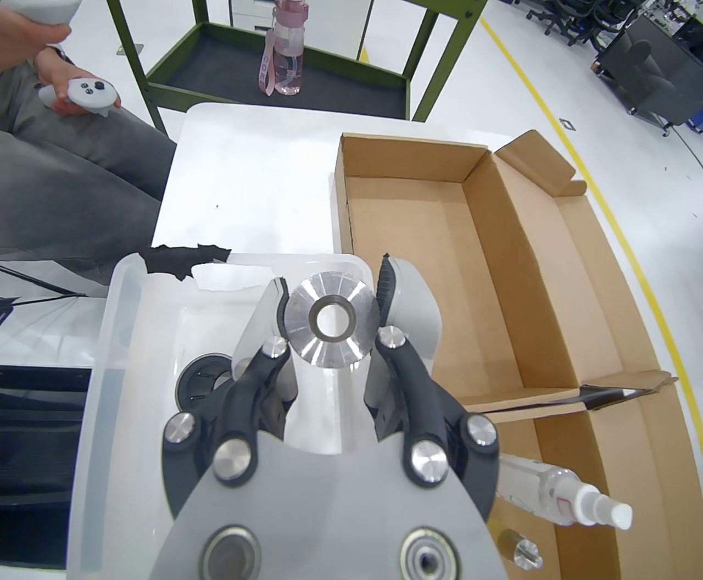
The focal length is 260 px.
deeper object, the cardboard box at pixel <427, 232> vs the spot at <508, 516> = cardboard box at pixel <427, 232>
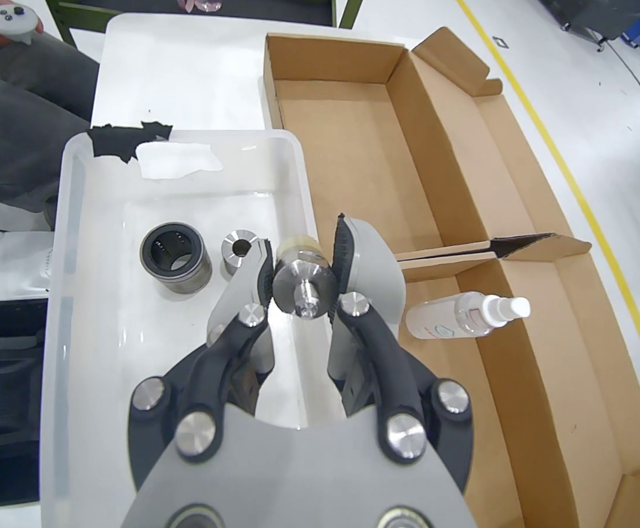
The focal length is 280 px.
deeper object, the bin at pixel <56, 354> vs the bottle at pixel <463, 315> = bottle
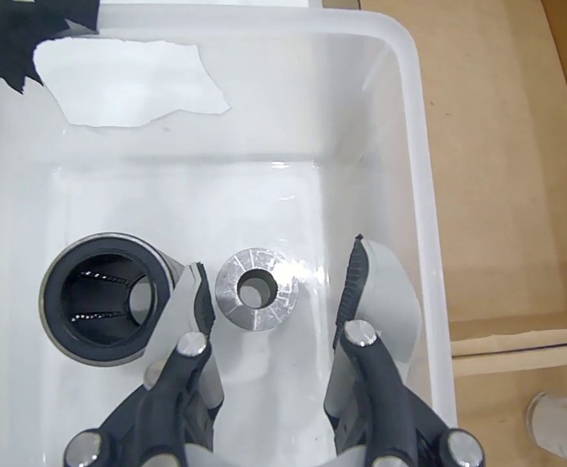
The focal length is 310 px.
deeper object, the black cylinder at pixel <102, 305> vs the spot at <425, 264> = black cylinder at pixel <102, 305>
